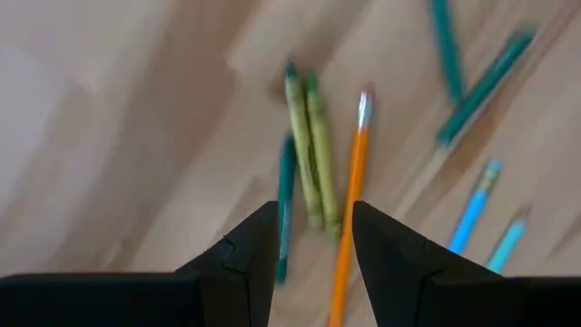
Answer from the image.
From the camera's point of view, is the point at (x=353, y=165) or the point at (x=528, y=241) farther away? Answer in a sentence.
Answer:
The point at (x=528, y=241) sits farther back.
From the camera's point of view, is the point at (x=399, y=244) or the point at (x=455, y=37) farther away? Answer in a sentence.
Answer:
The point at (x=455, y=37) sits farther back.
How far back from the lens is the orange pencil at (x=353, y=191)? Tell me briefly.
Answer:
Maybe 16.7 cm.
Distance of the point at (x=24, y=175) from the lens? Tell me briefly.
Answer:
Looks like 15.1 cm.
